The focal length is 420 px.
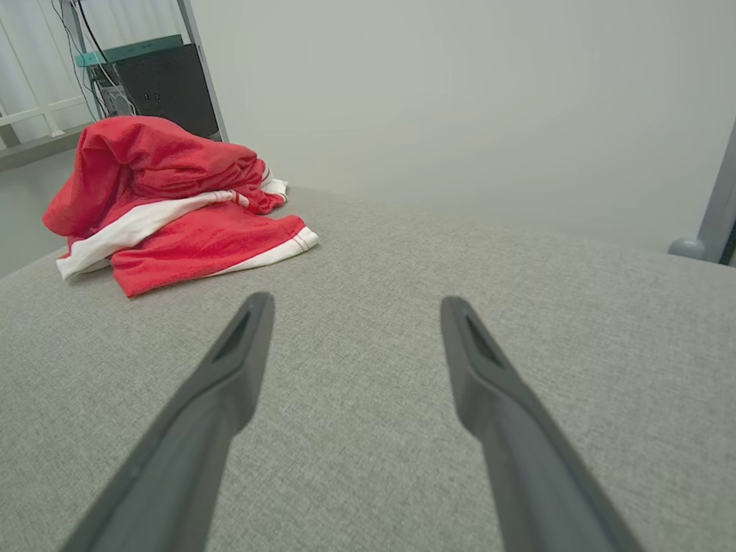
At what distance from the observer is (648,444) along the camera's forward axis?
7.11 inches

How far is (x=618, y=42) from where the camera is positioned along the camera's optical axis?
489 millimetres

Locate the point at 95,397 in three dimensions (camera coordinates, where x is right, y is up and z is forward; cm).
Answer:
(-16.4, -7.3, 24.6)

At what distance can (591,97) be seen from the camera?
0.533 m

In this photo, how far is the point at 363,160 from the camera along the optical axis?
0.815 m

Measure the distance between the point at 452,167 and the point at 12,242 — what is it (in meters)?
1.870

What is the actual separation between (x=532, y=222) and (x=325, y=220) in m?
0.381

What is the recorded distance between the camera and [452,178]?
28.17 inches

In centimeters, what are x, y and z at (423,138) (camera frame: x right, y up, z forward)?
(9.5, 23.4, 71.3)

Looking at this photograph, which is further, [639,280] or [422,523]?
[639,280]

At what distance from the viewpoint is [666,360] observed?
22.0 centimetres

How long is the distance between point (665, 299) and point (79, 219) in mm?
457

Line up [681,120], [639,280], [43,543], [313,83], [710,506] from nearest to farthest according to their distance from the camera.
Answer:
[710,506], [43,543], [639,280], [681,120], [313,83]

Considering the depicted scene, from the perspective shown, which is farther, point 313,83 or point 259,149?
point 259,149

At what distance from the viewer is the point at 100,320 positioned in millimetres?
313

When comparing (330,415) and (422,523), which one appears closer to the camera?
(422,523)

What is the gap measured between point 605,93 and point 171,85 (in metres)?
2.123

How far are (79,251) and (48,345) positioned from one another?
0.092 m

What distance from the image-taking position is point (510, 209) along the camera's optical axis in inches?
26.63

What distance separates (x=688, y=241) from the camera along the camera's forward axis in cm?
53.8

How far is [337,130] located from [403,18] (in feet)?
0.793

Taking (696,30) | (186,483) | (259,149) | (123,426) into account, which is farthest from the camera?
(259,149)

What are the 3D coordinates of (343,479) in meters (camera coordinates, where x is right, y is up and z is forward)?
(-0.011, -0.090, 0.183)
